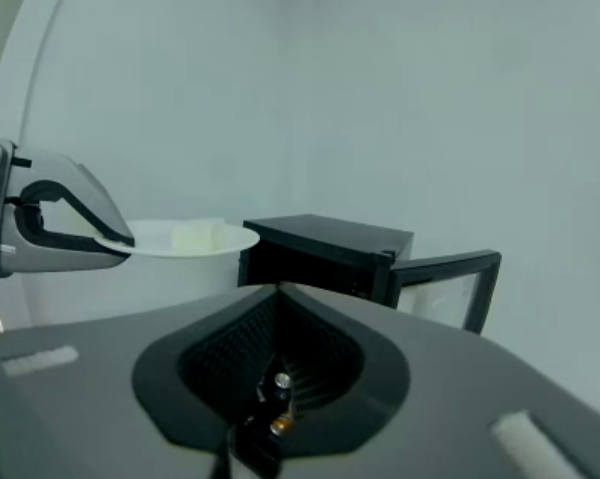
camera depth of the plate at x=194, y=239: 174 millimetres
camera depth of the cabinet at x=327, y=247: 496 millimetres
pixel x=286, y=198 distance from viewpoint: 1051 millimetres
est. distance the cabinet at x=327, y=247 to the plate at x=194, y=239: 352 millimetres
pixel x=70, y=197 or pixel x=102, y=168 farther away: pixel x=102, y=168
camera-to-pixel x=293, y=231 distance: 563 millimetres
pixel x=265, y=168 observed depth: 972 millimetres
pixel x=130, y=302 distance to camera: 666 millimetres
